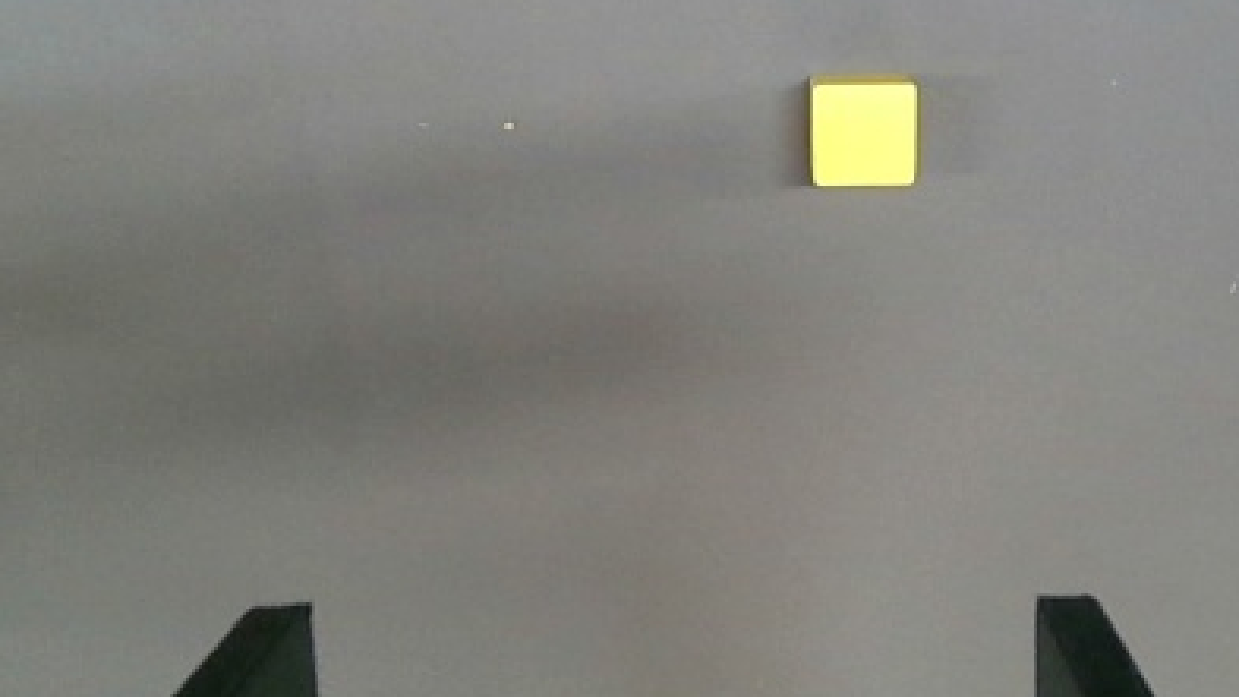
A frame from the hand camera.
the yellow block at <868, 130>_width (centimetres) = 5.3
